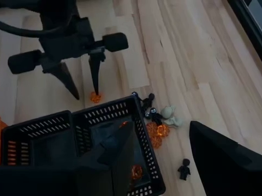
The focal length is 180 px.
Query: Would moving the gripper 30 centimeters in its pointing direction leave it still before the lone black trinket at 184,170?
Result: No.
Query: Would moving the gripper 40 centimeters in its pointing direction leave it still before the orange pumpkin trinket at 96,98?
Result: No.
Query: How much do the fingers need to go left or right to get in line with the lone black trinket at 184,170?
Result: Seen from the wrist camera, the lone black trinket at 184,170 is offset from the fingertips by 0.056 meters right.
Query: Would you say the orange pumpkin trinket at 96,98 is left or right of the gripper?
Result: Aligning the TCP with the orange pumpkin trinket at 96,98 requires a shift to the left.
